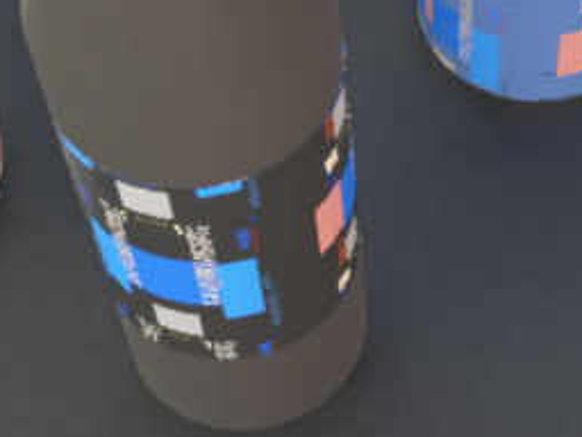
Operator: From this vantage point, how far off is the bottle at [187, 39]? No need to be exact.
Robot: The depth is 33 centimetres.
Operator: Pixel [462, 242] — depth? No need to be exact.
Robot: About 48 centimetres from the camera.
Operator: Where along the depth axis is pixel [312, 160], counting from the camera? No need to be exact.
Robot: Around 37 centimetres.
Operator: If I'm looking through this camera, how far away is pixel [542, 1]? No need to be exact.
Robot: It's roughly 45 centimetres from the lens.
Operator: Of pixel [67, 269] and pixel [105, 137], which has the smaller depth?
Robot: Pixel [105, 137], it seems.
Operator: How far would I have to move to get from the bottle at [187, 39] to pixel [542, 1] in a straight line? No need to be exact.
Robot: Somewhere around 15 centimetres.
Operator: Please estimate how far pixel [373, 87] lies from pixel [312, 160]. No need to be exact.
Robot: It comes to 14 centimetres.
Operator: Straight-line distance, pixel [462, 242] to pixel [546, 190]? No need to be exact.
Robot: roughly 3 centimetres
